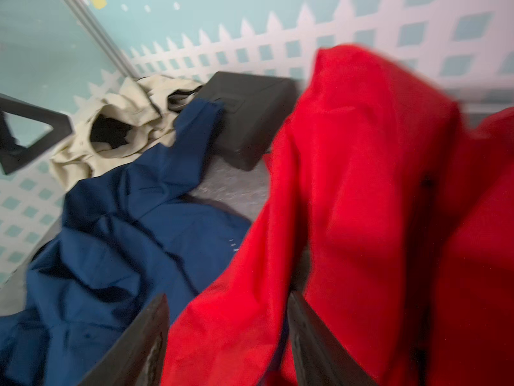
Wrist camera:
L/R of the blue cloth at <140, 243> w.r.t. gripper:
left
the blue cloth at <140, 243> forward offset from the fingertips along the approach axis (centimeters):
22.8
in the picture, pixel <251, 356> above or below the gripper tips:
below
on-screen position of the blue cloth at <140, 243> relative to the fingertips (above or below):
above
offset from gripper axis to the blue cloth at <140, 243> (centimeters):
left 15.4, then down 15.8
